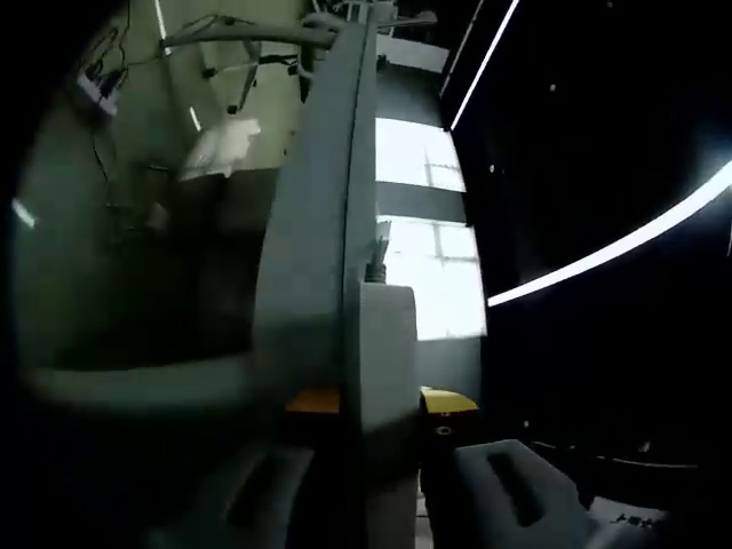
* **camera depth of pixel x=378, y=189:** 3.21 meters
* **pixel x=533, y=245 distance from lens:** 2.20 meters
* **camera range to pixel x=435, y=157:** 3.69 meters
* **pixel x=318, y=355 camera range:** 0.12 meters
* **lens-to-pixel x=462, y=165 distance:** 3.64 meters
* **pixel x=388, y=159 camera depth:** 3.49 meters
* **pixel x=461, y=183 depth from viewpoint:** 3.57 meters
